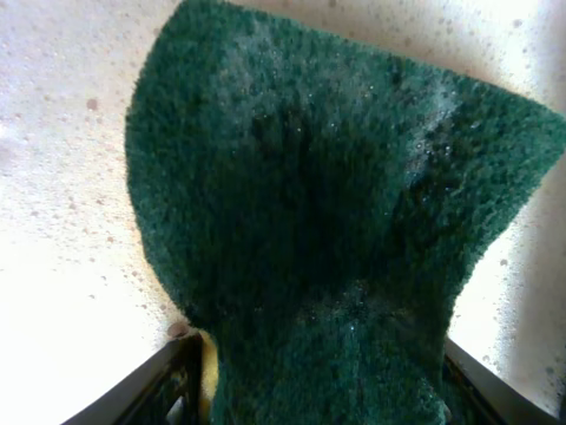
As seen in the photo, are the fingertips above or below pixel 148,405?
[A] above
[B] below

A

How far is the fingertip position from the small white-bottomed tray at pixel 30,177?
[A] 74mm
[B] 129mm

A

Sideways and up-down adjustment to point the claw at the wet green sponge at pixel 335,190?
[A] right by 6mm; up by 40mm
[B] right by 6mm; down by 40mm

A

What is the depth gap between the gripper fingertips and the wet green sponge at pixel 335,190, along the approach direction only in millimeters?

7mm.

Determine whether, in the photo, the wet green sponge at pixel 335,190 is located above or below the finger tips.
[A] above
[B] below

A

